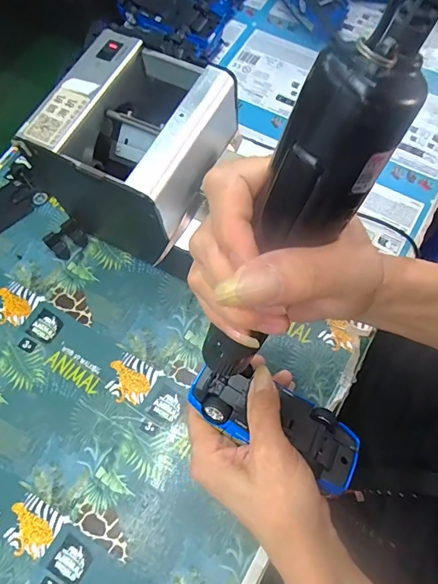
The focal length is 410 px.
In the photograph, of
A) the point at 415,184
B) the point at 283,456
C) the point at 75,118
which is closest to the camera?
the point at 283,456

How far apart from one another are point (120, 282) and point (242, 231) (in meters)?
0.267

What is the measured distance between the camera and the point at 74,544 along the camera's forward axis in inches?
13.01

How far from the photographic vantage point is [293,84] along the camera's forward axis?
1.585 ft

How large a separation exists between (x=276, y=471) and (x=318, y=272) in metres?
0.151

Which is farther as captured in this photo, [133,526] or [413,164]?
[413,164]

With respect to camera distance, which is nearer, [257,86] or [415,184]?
[415,184]

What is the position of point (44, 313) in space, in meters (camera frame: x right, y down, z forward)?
(-0.173, 0.021, 0.402)

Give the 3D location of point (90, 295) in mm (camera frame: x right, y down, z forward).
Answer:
(-129, 3, 407)

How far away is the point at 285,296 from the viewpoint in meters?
0.157

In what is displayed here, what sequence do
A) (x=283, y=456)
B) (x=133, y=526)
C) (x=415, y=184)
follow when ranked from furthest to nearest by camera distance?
(x=415, y=184) > (x=133, y=526) > (x=283, y=456)

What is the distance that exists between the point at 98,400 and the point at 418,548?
0.353 m

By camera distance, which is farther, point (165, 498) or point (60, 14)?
point (60, 14)

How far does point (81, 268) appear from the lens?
1.372 feet

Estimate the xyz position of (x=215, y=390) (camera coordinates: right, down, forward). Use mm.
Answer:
(-3, 73, 298)

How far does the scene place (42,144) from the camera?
289 mm

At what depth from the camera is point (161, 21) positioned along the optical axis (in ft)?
1.592

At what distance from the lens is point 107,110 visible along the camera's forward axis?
12.64 inches

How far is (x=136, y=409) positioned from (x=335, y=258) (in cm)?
26.5

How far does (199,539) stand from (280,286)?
10.63 inches

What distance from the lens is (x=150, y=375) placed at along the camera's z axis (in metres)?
0.376

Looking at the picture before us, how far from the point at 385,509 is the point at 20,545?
0.375 metres

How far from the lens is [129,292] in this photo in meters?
0.405
